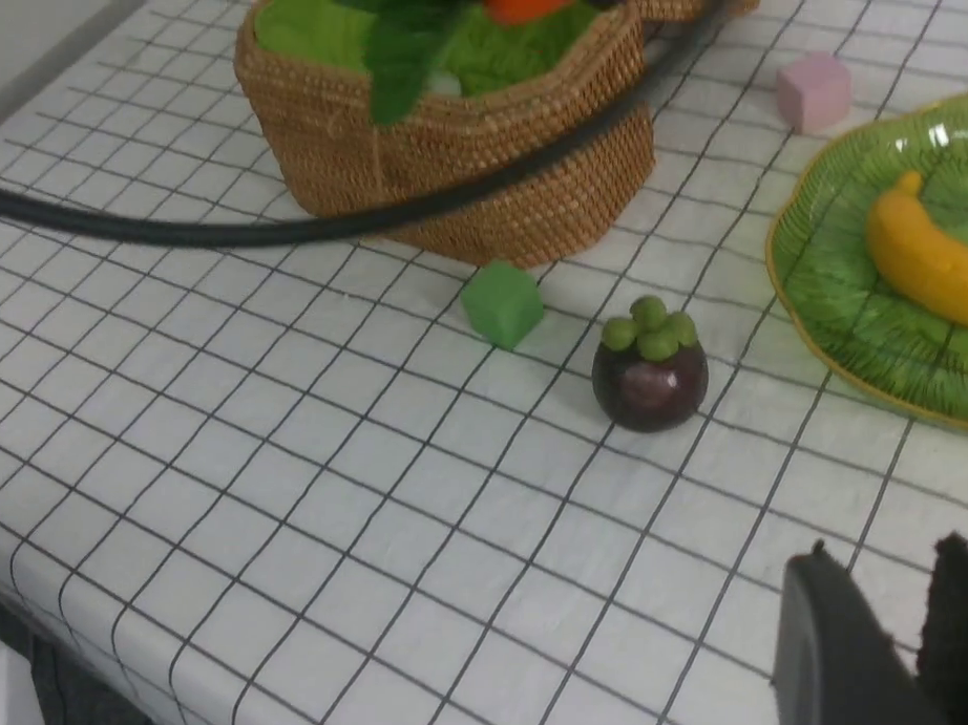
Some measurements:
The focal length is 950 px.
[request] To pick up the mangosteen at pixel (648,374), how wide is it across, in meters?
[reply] Approximately 0.060 m
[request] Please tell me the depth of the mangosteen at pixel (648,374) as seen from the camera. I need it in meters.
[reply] Approximately 0.498 m
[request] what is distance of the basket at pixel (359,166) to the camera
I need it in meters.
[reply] Approximately 0.629 m
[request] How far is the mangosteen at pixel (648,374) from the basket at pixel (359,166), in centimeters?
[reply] Approximately 25.8 cm
